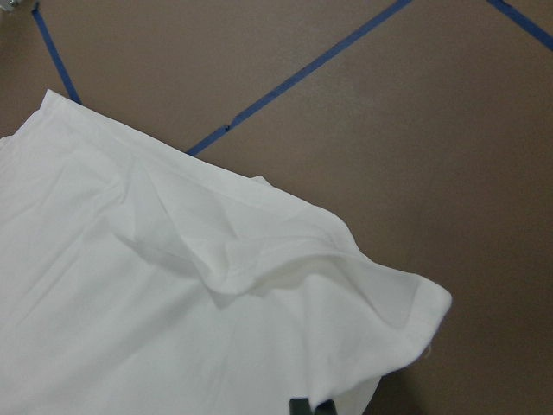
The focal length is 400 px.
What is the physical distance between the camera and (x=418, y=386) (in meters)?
0.278

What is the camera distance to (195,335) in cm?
30.9

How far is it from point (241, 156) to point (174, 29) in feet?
0.640

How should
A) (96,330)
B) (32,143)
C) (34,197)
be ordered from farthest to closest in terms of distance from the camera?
(32,143)
(34,197)
(96,330)

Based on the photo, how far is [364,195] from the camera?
0.334 meters

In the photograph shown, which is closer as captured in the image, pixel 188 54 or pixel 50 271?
pixel 50 271

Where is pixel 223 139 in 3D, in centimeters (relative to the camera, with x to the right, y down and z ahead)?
(-5.3, -6.5, 39.1)

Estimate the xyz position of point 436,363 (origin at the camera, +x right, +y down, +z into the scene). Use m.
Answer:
(0.112, 0.110, 0.280)

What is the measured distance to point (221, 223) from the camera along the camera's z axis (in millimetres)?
327

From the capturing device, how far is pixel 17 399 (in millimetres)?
339

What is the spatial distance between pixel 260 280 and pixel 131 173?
0.183 m

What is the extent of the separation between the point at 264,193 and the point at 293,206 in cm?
2.9

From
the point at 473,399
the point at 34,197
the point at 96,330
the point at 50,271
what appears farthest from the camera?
the point at 34,197

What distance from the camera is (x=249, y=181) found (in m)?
0.338

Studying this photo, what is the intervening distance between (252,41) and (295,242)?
0.240m

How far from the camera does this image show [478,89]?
0.337 metres

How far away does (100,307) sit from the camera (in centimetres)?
33.9

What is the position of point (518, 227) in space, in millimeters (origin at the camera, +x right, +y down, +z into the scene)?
(178, 16, 294)

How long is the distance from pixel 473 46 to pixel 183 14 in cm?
31.4

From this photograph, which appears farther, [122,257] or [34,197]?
[34,197]

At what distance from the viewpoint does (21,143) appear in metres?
0.467

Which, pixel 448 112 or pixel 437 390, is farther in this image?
pixel 448 112

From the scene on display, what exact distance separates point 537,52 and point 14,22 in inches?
24.94
